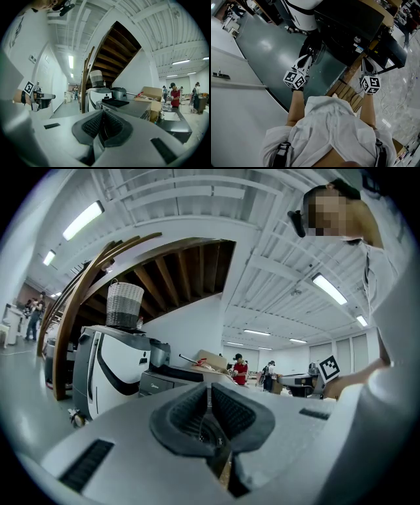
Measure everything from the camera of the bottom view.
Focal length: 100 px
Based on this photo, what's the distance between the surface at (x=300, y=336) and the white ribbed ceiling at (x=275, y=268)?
approx. 5.26 m
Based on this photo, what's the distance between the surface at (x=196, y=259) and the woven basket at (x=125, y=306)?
approx. 1.07 m
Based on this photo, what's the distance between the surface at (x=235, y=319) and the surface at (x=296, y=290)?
approx. 2.61 m
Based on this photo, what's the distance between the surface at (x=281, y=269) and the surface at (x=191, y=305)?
approx. 1.84 m
